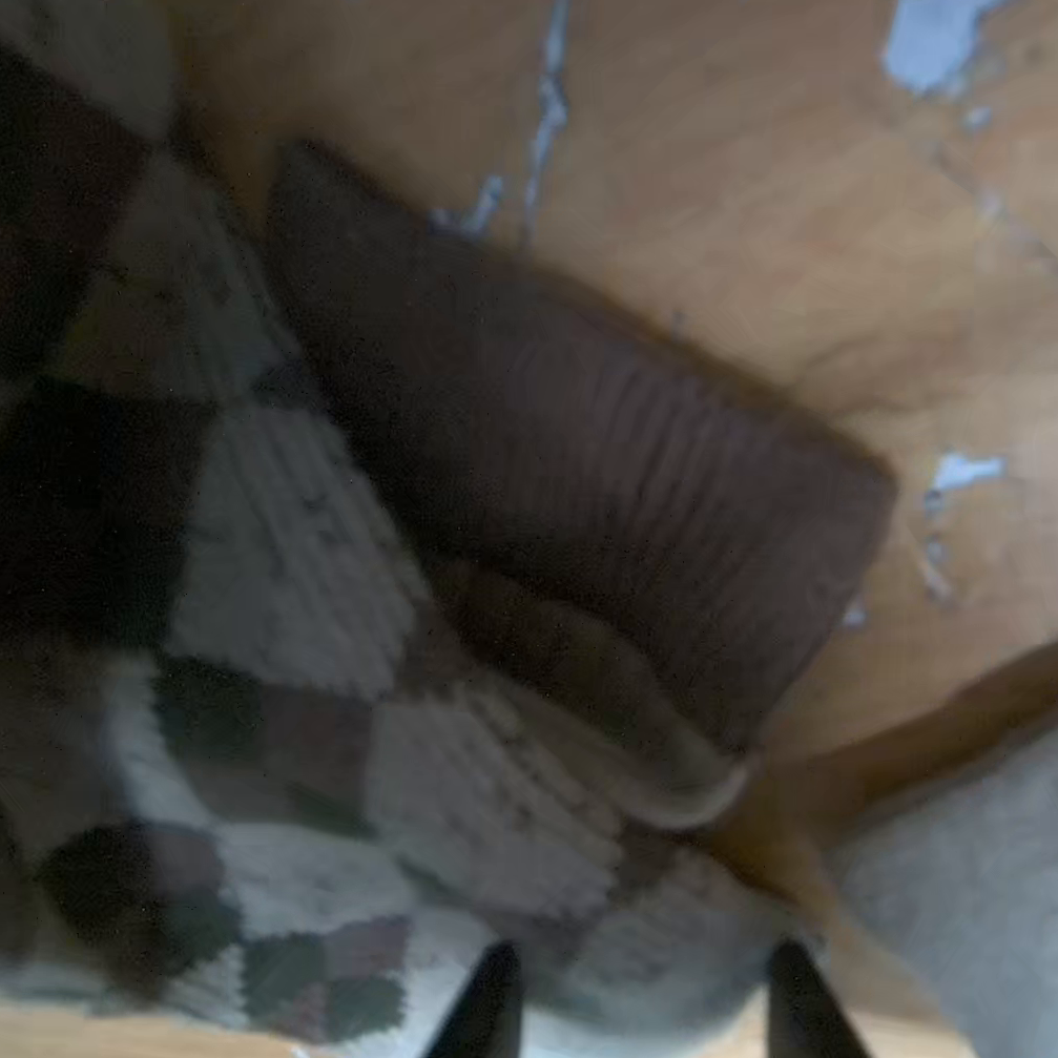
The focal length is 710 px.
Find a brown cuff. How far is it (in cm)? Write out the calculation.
Position in the image: (578, 452)
Edges: (312, 369), (808, 662)
Apparent size = √((808 − 312)² + (662 − 369)²) = 576 px
Real size ≈ 5.9 cm
Distance = focal length × real size ÷ apparent size = 710 × 5.9 ÷ 576 = 7.3 cm
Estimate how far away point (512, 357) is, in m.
0.068
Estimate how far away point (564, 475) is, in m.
0.072
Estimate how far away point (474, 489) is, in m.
0.074
